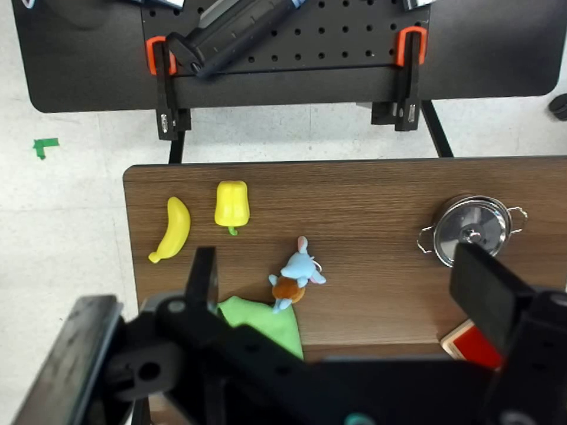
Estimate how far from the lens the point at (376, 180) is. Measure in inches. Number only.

22.8

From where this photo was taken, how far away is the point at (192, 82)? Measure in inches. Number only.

18.9

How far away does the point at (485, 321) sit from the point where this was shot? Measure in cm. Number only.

14.6

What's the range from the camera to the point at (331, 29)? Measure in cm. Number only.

46.4

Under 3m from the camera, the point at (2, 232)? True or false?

true

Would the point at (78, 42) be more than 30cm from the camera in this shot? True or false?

true

